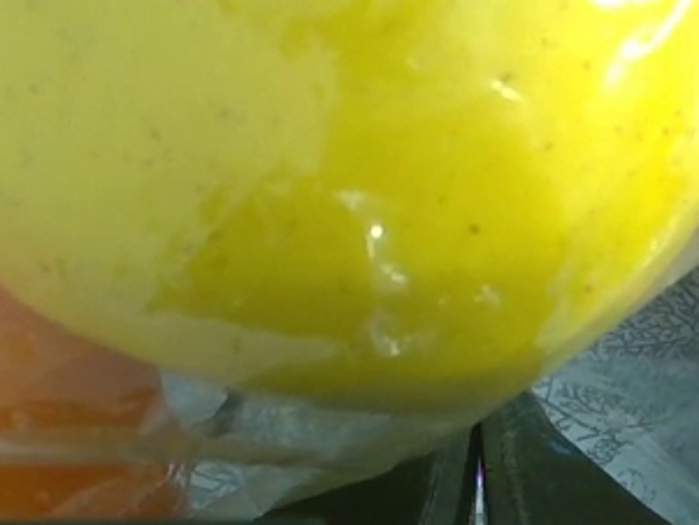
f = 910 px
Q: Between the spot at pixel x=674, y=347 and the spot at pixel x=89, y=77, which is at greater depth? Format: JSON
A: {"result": "spot at pixel x=674, y=347"}
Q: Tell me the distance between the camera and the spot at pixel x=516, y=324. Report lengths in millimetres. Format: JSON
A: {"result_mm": 100}
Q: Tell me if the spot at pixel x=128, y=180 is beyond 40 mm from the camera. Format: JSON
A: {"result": true}
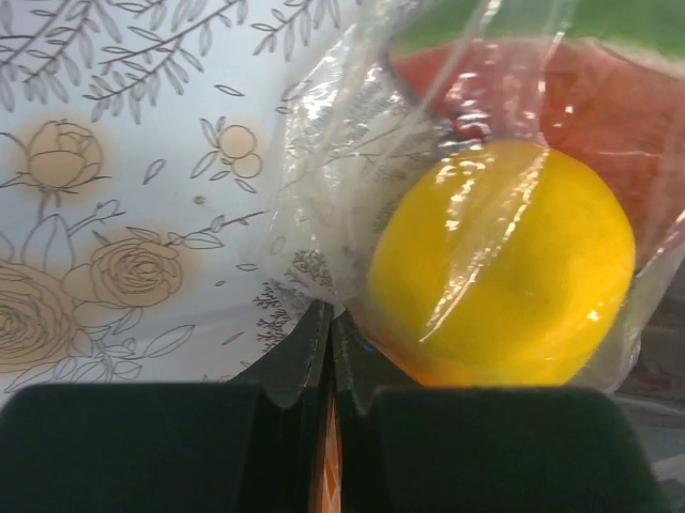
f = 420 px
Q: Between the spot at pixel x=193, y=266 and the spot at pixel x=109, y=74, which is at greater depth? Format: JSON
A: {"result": "spot at pixel x=193, y=266"}
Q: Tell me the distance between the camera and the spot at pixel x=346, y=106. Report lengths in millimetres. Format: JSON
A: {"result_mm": 124}
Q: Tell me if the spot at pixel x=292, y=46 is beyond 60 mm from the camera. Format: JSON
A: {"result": true}
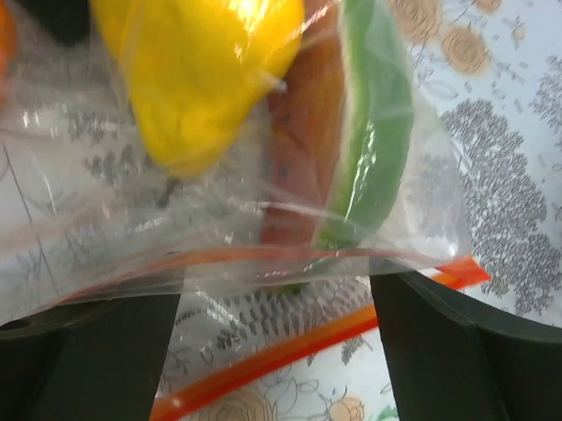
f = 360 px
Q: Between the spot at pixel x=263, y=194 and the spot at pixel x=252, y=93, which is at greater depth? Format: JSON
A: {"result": "spot at pixel x=263, y=194"}
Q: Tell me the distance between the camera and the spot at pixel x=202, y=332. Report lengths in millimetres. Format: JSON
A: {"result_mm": 164}
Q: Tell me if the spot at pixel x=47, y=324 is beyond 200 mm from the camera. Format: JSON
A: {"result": false}
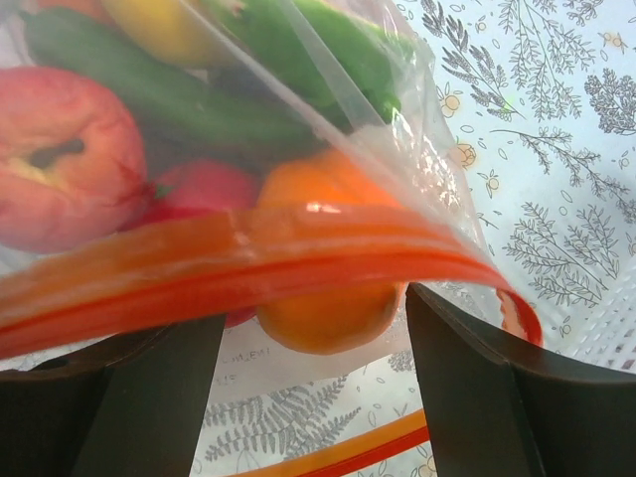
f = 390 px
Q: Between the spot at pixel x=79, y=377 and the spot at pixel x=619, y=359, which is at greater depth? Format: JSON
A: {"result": "spot at pixel x=619, y=359"}
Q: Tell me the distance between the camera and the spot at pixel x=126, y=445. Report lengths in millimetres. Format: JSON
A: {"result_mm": 75}
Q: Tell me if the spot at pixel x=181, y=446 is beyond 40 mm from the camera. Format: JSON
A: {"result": true}
